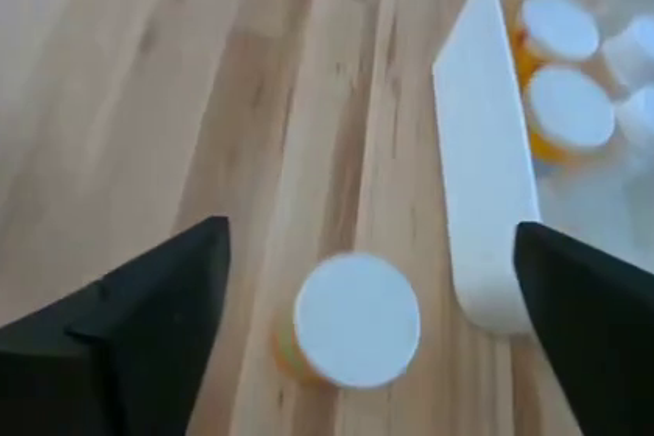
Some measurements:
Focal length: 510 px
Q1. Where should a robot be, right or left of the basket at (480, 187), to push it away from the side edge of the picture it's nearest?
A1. right

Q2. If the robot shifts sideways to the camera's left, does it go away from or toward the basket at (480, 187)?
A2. away from

